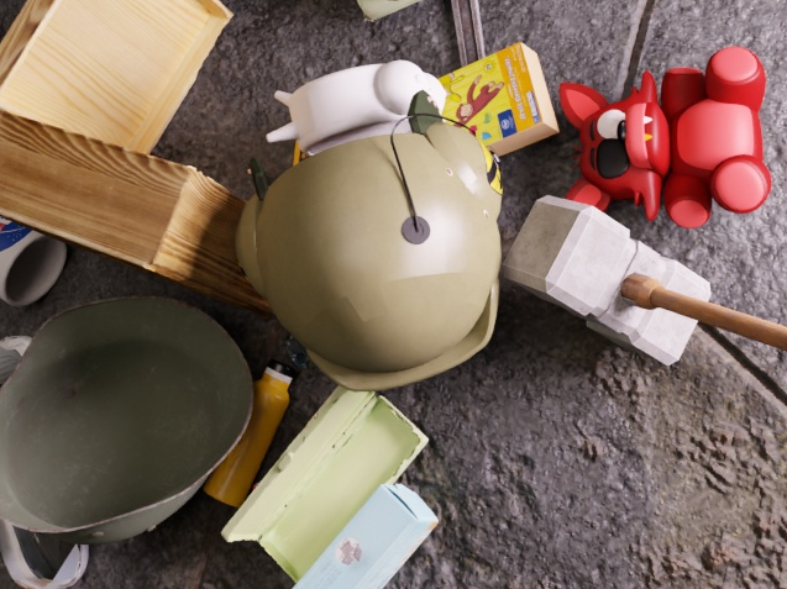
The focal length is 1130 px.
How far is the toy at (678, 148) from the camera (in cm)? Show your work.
Edges: (558, 88), (766, 88)
Real size ≈ 19.5 cm
Apparent size = 766 − 558 = 208 px
Distance = focal length × real size ÷ apparent size = 1130 × 19.5 ÷ 208 = 105.9 cm
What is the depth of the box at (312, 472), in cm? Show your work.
Edges: (392, 403), (267, 553)
Real size ≈ 18.3 cm
Apparent size = √((392 − 267)² + (553 − 403)²) = 195 px
Distance = focal length × real size ÷ apparent size = 1130 × 18.3 ÷ 195 = 106.0 cm
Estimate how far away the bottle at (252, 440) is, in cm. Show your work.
Edges: (288, 365), (220, 502)
Real size ≈ 15.3 cm
Apparent size = √((288 − 220)² + (502 − 365)²) = 153 px
Distance = focal length × real size ÷ apparent size = 1130 × 15.3 ÷ 153 = 113.0 cm
